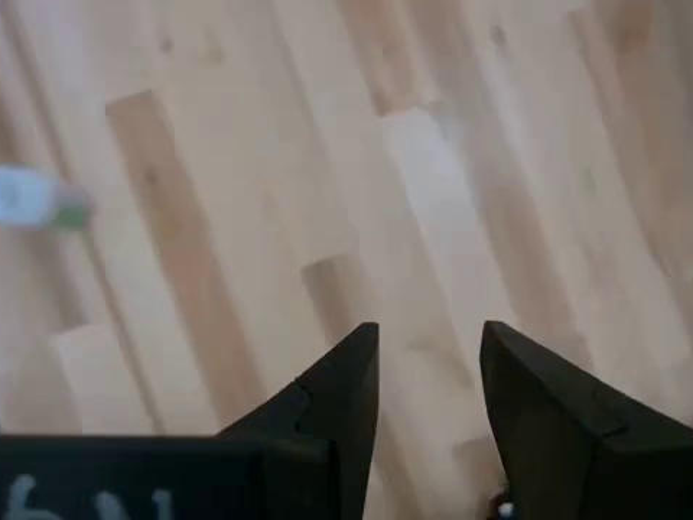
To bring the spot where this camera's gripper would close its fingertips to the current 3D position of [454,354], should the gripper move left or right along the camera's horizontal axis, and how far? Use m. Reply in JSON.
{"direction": "right", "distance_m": 0.057}

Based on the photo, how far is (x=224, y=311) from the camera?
334 millimetres

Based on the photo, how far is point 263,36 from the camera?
1.090ft

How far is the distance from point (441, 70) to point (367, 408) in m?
0.299

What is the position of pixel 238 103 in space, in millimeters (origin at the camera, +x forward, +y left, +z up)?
(333, 74, 109)

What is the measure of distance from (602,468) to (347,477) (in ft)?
0.117

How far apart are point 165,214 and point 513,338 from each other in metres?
0.294

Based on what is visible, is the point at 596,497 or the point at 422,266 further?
the point at 422,266

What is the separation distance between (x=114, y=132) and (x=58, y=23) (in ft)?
0.269

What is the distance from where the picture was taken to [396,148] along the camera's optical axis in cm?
32.9

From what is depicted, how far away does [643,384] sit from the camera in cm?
32.3

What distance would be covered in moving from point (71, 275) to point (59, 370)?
0.066 meters

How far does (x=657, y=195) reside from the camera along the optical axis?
32.3 cm

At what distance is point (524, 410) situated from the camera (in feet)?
0.257

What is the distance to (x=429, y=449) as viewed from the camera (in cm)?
32.9

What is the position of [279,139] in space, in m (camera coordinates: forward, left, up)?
(0.332, 0.046, 0.084)

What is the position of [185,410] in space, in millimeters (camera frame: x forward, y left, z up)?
(335, 111, -105)

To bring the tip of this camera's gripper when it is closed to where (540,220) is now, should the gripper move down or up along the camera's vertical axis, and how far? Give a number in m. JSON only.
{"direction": "up", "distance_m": 0.048}

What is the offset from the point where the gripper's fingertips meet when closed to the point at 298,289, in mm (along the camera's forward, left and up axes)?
(224, 53, -1)

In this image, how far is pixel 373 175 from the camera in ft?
1.083

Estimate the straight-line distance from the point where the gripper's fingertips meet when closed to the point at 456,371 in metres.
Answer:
0.236

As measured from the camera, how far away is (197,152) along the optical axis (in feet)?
1.096

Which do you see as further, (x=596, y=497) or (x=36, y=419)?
(x=36, y=419)

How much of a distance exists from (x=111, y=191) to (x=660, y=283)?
396 mm
